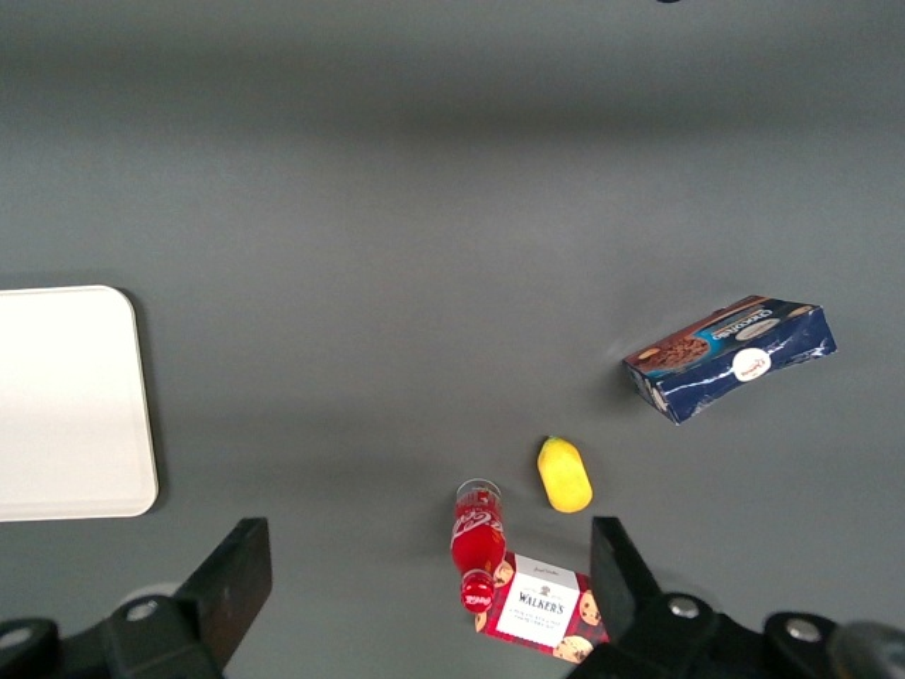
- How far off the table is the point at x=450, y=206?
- 0.0cm
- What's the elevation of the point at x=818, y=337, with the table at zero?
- 12.7cm
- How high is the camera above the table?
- 59.5cm
